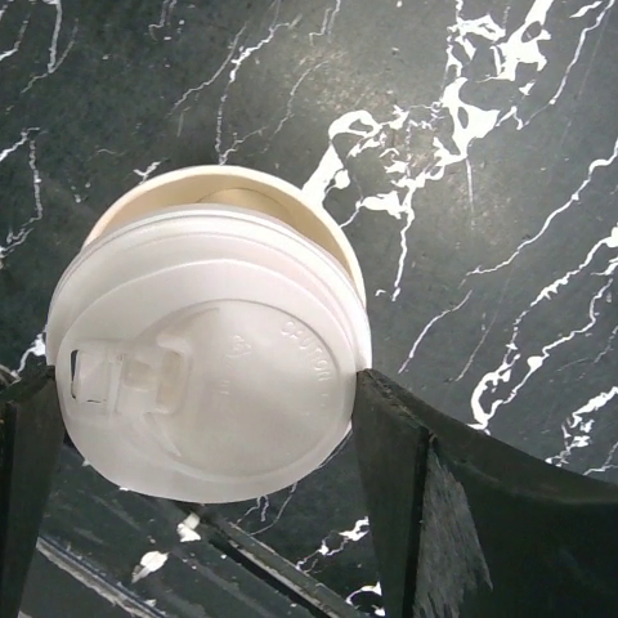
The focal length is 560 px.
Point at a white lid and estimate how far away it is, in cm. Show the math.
Location: (210, 341)
Edges: (48, 353), (370, 353)
Apparent size = 370 - 48 = 322 px
Physical size ~ 8.1 cm
Depth = focal length * physical size / apparent size = 560 * 8.1 / 322 = 14.1 cm
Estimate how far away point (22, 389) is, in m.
0.127
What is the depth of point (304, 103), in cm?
25.3
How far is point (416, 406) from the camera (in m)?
0.113
